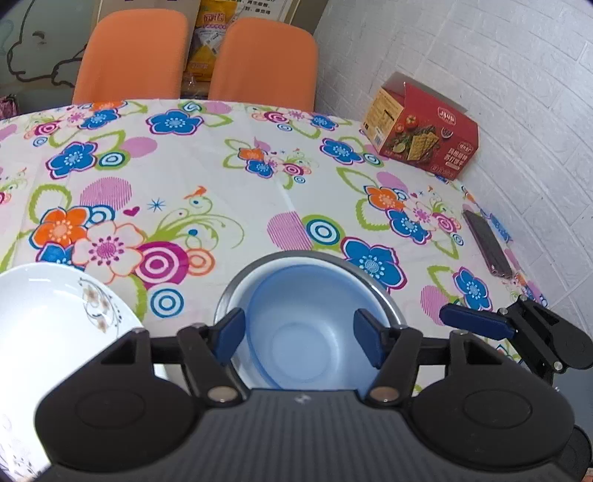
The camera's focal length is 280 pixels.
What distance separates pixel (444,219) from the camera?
approximately 436 millimeters

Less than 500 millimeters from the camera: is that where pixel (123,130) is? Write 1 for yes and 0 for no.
1

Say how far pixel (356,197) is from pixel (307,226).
approximately 111 millimeters

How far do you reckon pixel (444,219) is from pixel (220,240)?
approximately 372 millimeters

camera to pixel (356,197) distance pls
approximately 378 millimeters

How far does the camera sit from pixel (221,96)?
approximately 766 millimeters

